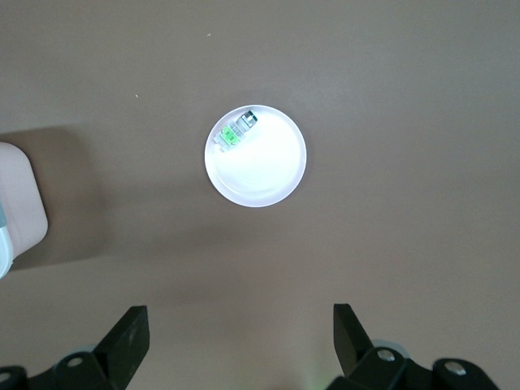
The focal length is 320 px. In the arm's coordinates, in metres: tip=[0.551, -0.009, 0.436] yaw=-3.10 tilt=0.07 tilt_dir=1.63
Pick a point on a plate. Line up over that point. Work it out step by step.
Plate: pixel (257, 174)
Where the gripper would land: (253, 185)
Offset right in the picture ≈ 0.008 m
Offset up in the picture ≈ 0.022 m
Picture right, in the arm's axes = (cos(yaw), sin(yaw)) = (cos(-3.10), sin(-3.10)) = (-0.999, -0.042)
Picture up, in the arm's axes = (-sin(yaw), cos(yaw)) = (0.042, -0.999)
Move = offset right * picture right + offset up * picture up = 0.008 * (-0.999, -0.042) + 0.022 * (0.042, -0.999) = (-0.007, -0.022) m
Goal = tip + move = (0.551, -0.009) + (-0.007, -0.022) = (0.544, -0.031) m
Length of the move = sqrt((-0.007)^2 + (-0.022)^2) = 0.023 m
Lined up before the move (within 0.02 m)? 0.023 >= 0.02, so no
